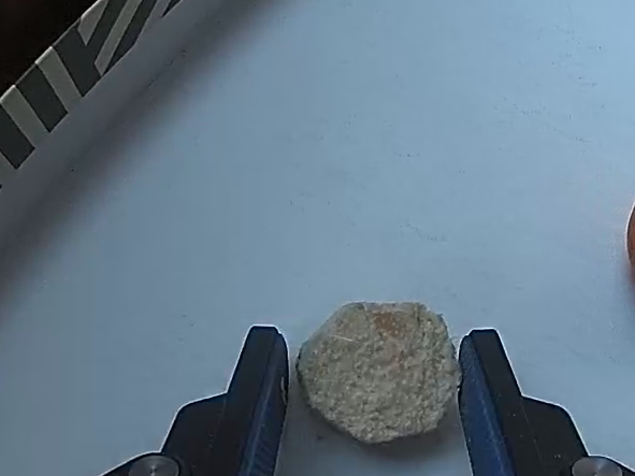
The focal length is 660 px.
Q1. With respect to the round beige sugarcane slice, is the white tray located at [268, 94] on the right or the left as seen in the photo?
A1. left

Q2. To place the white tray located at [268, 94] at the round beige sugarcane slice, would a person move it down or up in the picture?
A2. down

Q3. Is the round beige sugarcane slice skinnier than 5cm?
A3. Yes

